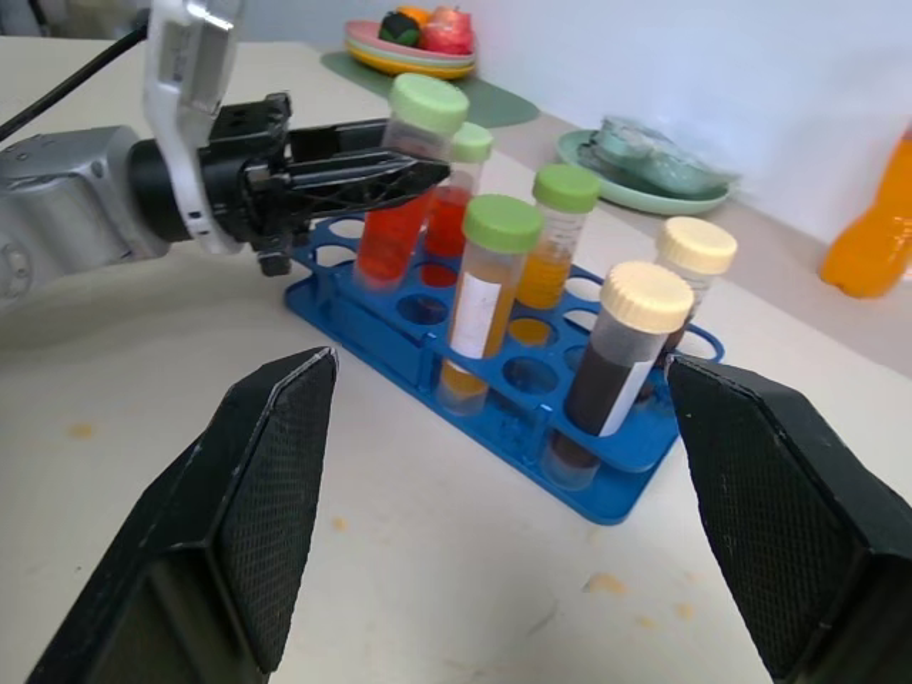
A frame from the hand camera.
Hey, how wide's the cream cap @ (644, 295)? Report lengths in m. Leave out the unit. 0.034
Distance of the cream cap @ (644, 295) from the lens? Report lengths in m. Leave out the unit. 0.222
Find the distance between the green cap @ (502, 224) and the camera. Report lengths in m. Leave out the unit. 0.245
How far should the jaws open to grab the green cap @ (502, 224)? Report lengths in m. Leave out the unit. 0.033
